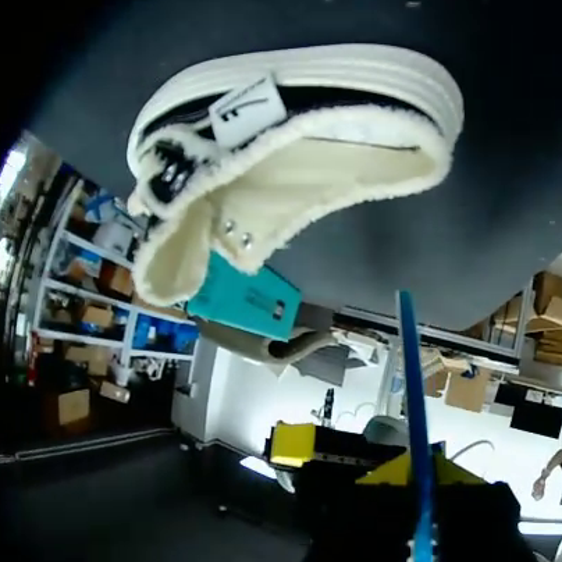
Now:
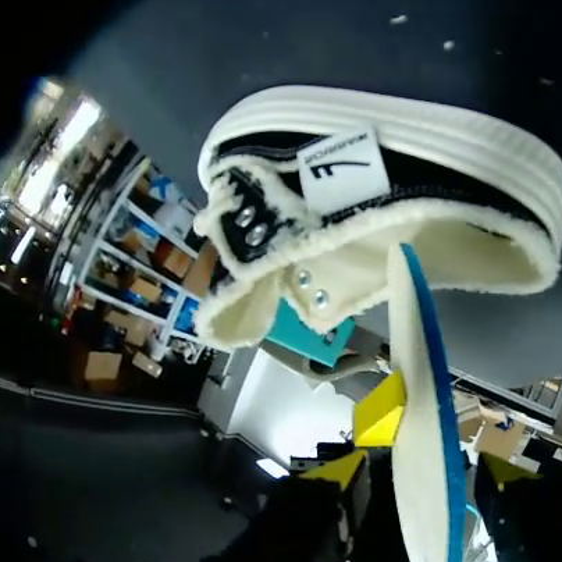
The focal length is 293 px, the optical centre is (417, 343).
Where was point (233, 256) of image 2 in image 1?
[159, 202]
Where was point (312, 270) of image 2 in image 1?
[235, 217]
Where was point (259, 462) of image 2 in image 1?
[242, 462]
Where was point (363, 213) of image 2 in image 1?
[264, 135]
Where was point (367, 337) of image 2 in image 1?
[318, 311]
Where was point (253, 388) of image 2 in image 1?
[221, 390]
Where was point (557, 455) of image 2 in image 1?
[529, 397]
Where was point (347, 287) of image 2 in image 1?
[267, 223]
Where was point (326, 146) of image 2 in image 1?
[231, 96]
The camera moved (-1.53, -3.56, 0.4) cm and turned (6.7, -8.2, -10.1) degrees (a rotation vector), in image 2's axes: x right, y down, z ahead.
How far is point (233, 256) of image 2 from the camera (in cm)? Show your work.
In image 1: (159, 202)
Lens distortion: too large to triangulate
Depth by eye ≈ 10.0 cm
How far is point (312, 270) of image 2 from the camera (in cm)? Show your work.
In image 1: (235, 217)
Lens distortion: too large to triangulate
Depth by eye ≈ 17.3 cm
